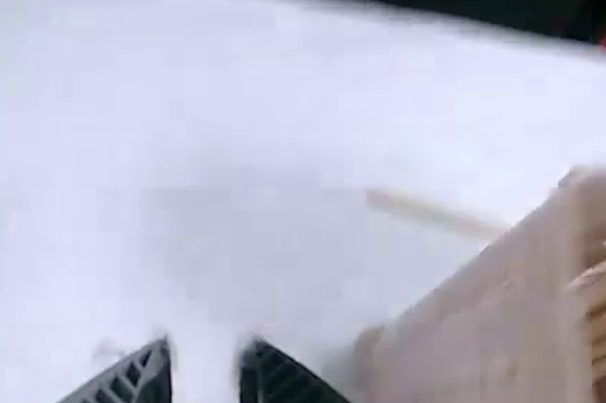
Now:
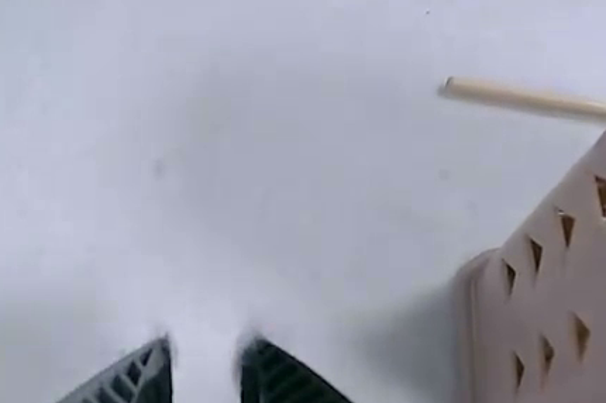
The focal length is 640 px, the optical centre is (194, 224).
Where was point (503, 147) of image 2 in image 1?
[405, 243]
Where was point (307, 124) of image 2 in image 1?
[265, 212]
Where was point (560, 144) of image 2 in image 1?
[445, 245]
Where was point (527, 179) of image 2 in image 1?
[418, 269]
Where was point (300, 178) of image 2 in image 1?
[255, 254]
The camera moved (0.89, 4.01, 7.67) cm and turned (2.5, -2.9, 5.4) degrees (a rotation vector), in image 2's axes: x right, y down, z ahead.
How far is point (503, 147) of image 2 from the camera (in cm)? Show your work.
Match in image 1: (405, 243)
Lens distortion: small
Without the rotation = (405, 243) rotated by (-2.5, 2.9, -5.4) degrees = (444, 250)
Disparity in y = 250 − 147 = 103 px
Pixels from centre = 250 − 224 = 26 px
Depth = (focal length × move down − pixels from centre × move ahead) ÷ disparity = (640 × 4.01 − 26 × 7.67) ÷ 103 = (2566.4 − 199.42) ÷ 103 = 2366.98 ÷ 103 = 23.0 cm
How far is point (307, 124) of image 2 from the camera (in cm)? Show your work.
Match in image 1: (265, 212)
Lens distortion: small
Without the rotation = (265, 212) rotated by (-2.5, 2.9, -5.4) degrees = (298, 232)
Disparity in y = 232 − 124 = 108 px
Pixels from centre = 232 − 224 = 8 px
Depth = (focal length × move down − pixels from centre × move ahead) ÷ disparity = (640 × 4.01 − 8 × 7.67) ÷ 108 = (2566.4 − 61.36) ÷ 108 = 2505.04 ÷ 108 = 23.2 cm
